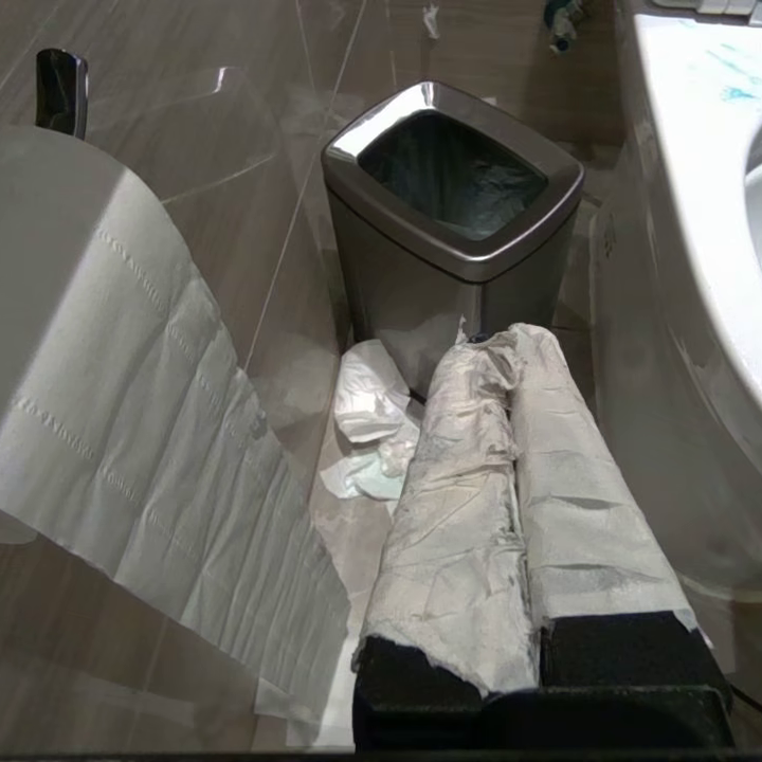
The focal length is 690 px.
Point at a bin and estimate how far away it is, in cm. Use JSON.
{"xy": [452, 183], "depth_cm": 76.5}
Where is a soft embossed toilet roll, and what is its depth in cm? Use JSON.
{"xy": [23, 379], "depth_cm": 16.3}
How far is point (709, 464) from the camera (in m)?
0.479
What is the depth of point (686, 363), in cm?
44.7
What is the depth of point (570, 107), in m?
1.072
